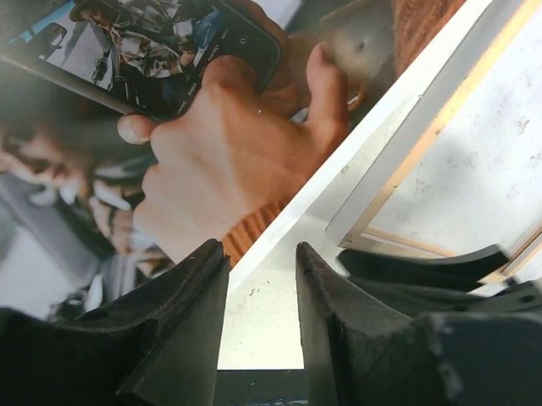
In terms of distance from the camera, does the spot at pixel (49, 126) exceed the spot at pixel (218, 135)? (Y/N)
N
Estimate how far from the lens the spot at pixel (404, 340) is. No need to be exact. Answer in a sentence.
Along the camera's viewing axis, the spot at pixel (404, 340) is 36 millimetres out.
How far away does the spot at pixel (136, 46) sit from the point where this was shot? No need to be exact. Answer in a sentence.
The camera is separated from the spot at pixel (136, 46) by 168 millimetres.
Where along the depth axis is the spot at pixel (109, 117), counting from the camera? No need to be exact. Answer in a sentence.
Relative to the camera, the spot at pixel (109, 117) sits at a depth of 182 millimetres.
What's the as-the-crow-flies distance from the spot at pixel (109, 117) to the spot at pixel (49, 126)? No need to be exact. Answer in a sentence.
The real-world distance between the spot at pixel (109, 117) and the spot at pixel (49, 126) is approximately 27 millimetres.
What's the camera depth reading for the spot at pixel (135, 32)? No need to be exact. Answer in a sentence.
From the viewpoint of this photo, the spot at pixel (135, 32) is 165 millimetres away.
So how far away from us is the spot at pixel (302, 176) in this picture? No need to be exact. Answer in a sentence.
The camera is separated from the spot at pixel (302, 176) by 253 millimetres.
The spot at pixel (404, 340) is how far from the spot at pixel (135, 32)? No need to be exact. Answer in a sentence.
As the crow flies, the spot at pixel (135, 32) to the spot at pixel (404, 340) is 174 millimetres.
